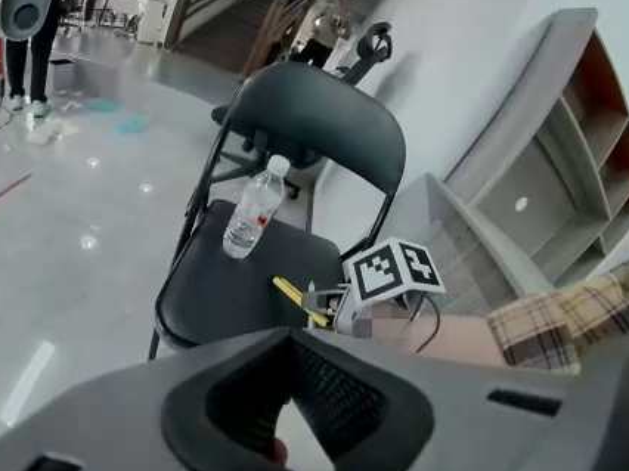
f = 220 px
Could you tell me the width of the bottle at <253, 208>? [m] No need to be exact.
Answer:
0.06 meters
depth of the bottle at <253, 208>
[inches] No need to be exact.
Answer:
15 inches
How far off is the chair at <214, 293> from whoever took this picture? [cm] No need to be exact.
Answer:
38 centimeters
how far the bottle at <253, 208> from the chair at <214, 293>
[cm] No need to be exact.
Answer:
17 centimeters
